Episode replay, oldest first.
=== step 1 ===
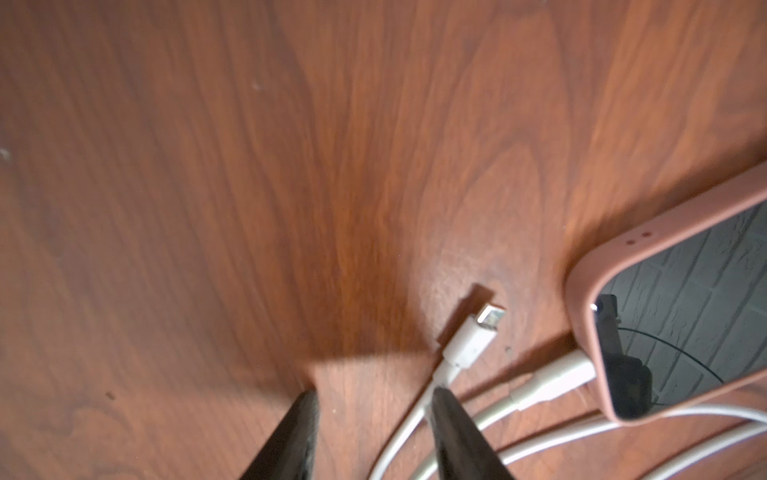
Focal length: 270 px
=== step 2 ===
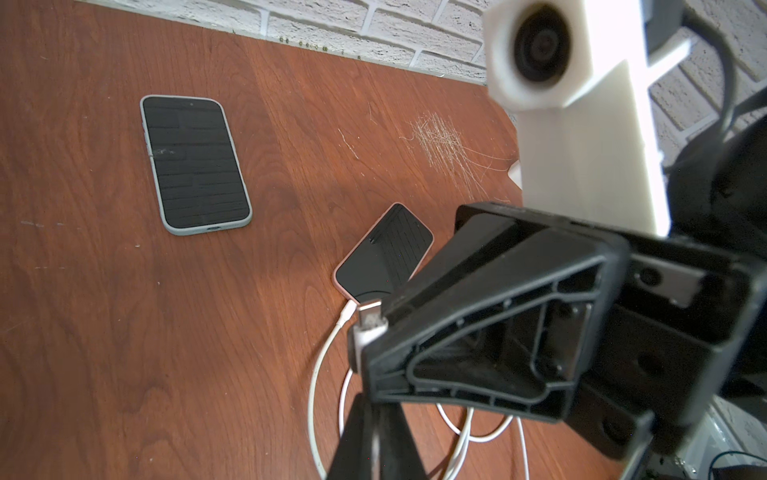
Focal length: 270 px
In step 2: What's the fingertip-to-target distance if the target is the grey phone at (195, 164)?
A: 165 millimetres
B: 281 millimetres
B
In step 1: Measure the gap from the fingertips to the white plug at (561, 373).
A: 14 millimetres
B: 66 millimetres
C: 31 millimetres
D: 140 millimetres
B
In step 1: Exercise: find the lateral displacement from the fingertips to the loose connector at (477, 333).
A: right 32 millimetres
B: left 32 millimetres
A
